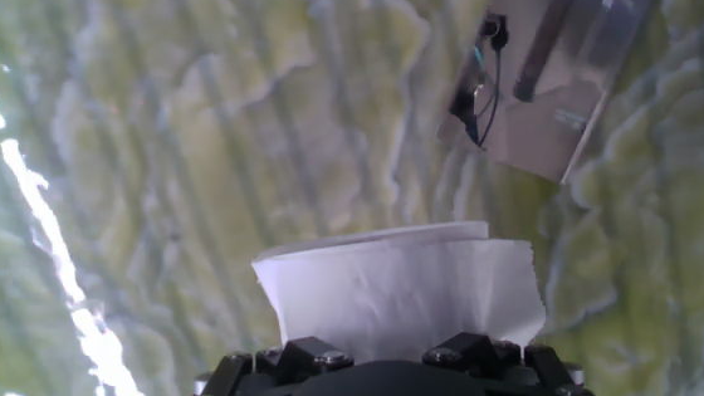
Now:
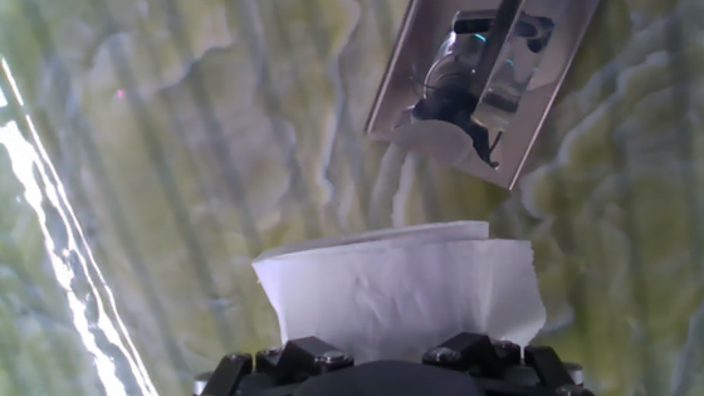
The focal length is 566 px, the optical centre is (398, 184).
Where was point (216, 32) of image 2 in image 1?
[299, 52]
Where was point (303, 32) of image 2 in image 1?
[376, 49]
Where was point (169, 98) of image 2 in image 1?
[253, 113]
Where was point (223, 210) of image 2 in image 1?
[300, 213]
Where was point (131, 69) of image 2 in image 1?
[218, 87]
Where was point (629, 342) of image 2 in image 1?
[666, 318]
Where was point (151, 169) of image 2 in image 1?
[234, 177]
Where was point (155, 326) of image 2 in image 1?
[234, 323]
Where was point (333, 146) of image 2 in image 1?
[402, 151]
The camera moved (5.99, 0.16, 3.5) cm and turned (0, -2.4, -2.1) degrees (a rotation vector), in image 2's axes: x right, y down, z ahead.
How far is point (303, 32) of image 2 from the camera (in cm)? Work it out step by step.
Match in image 1: (376, 49)
Lens distortion: small
Without the rotation = (376, 49) rotated by (0, 2.4, 2.1) degrees = (405, 49)
Parallax in x = 405 - 303 = 102 px
Pixels from centre = 405 - 398 = 7 px
Depth = (focal length × move right - pixels from centre × move ahead) / parallax = (566 × 5.99 - 7 × 3.5) / 102 = (3390.34 - 24.5) / 102 = 3365.84 / 102 = 33.0 cm
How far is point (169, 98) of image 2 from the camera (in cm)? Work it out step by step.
Match in image 1: (253, 113)
Lens distortion: small
Without the rotation = (253, 113) rotated by (0, 2.4, 2.1) degrees = (281, 109)
Parallax in x = 281 - 169 = 112 px
Pixels from centre = 281 - 398 = -117 px
Depth = (focal length × move right - pixels from centre × move ahead) / parallax = (566 × 5.99 - (-117) × 3.5) / 112 = (3390.34 - (-409.5)) / 112 = 3799.84 / 112 = 33.9 cm
